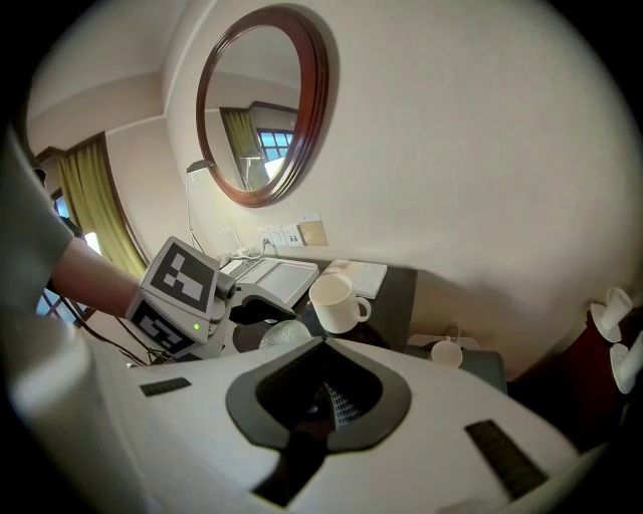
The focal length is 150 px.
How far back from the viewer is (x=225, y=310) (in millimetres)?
143

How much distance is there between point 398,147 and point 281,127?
0.325m

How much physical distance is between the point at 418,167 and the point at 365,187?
13.1cm

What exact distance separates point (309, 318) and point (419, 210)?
35.7cm

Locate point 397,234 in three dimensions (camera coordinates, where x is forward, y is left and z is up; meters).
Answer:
(0.364, -0.191, 0.066)

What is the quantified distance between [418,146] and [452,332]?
54.7cm

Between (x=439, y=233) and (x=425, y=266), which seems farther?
(x=425, y=266)

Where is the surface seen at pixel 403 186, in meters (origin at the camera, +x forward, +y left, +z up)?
(0.295, -0.179, 0.166)

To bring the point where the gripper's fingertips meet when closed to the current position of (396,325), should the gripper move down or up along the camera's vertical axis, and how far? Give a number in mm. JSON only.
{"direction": "down", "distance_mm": 73}

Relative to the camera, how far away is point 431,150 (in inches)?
8.77

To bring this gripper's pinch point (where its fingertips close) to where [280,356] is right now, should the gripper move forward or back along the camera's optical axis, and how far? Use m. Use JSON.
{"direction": "back", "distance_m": 0.030}

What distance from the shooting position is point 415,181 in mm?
275

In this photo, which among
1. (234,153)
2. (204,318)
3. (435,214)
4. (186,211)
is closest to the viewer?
(204,318)

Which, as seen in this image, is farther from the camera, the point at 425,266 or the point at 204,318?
the point at 425,266

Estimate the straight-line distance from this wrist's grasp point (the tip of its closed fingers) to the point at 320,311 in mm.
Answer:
152

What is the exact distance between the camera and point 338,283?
0.973 feet

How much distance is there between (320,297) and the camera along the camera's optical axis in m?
0.294

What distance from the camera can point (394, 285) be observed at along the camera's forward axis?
347mm

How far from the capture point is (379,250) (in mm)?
418

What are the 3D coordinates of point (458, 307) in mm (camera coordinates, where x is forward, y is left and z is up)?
(354, -409, -144)

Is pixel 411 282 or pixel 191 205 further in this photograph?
pixel 191 205

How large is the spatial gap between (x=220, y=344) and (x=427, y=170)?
1.427ft

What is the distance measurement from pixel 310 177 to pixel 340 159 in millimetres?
107

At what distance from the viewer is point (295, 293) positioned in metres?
0.390

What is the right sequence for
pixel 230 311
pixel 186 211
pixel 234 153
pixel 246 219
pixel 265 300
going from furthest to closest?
pixel 186 211, pixel 246 219, pixel 234 153, pixel 265 300, pixel 230 311

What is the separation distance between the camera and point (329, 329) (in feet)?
0.900

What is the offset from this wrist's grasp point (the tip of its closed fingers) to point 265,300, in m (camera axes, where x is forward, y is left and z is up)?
(0.104, 0.078, -0.007)
